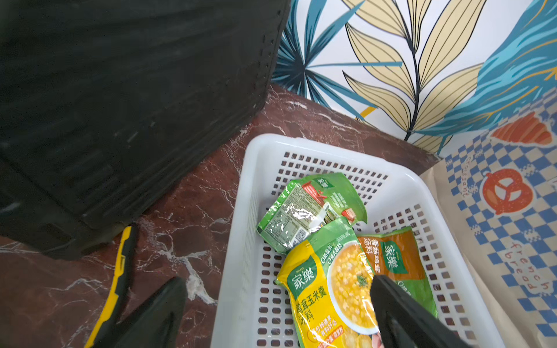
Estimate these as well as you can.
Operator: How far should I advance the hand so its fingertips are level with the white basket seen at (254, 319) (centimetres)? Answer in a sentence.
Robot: The axial distance from the jaws to the white basket seen at (254, 319) is 6.5 centimetres.
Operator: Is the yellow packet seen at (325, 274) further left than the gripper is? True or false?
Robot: false
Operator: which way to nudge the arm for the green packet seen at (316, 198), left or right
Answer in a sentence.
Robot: To grasp the green packet seen at (316, 198), the jaws have to slide right.
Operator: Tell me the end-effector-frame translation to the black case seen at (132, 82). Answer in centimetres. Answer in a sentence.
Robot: Move 10.7 centimetres to the left, 7.9 centimetres up and 9.4 centimetres forward.
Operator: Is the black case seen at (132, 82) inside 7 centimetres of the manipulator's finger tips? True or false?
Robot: false
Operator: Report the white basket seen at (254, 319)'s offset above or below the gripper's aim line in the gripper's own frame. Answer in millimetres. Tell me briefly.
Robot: Go 151 millimetres down.
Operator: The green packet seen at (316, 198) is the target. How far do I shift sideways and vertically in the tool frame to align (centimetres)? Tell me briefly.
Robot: You'd move 5.8 centimetres to the right and 7.9 centimetres down.
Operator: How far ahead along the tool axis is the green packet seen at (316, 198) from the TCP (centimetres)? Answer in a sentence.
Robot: Moving straight along its axis, the tool tip reaches the level of the green packet seen at (316, 198) after 18.7 centimetres.
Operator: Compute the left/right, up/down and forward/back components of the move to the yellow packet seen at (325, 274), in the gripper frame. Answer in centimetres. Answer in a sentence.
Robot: Shift 6.0 centimetres to the right, 13.0 centimetres down and 10.3 centimetres forward.
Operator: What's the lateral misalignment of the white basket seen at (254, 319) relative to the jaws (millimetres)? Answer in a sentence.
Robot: The left-right offset of the white basket seen at (254, 319) with respect to the end effector is 27 millimetres to the left.
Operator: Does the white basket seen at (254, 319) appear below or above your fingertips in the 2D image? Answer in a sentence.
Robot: In the 2D image, the white basket seen at (254, 319) is below the fingertips.
